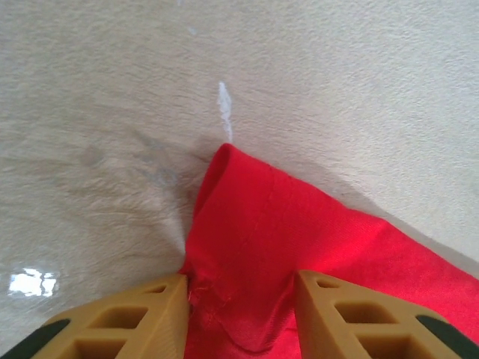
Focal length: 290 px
- the red cloth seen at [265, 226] left/right from fingers: right 8mm
- the red cloth observed depth: 90mm
